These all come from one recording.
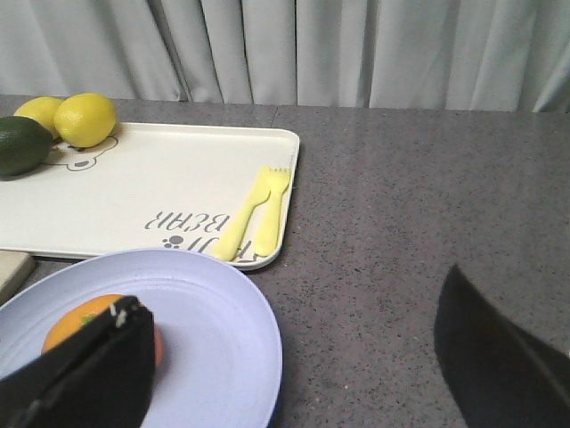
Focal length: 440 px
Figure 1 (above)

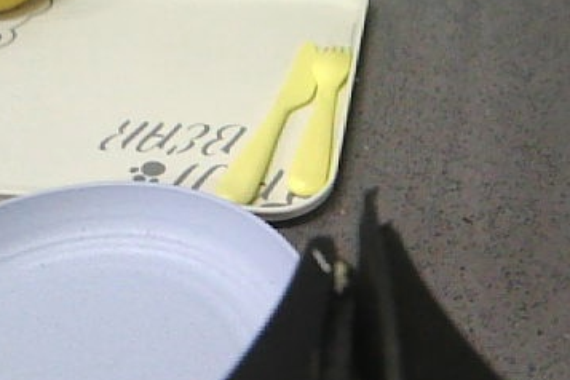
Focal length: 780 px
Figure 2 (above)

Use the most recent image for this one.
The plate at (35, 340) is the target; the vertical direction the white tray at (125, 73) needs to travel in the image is down.
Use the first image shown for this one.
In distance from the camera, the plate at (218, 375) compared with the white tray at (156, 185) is closer.
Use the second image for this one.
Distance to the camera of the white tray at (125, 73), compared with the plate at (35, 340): farther.
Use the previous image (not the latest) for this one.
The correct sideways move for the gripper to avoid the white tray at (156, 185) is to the right.
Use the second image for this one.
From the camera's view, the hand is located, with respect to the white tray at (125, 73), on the right.
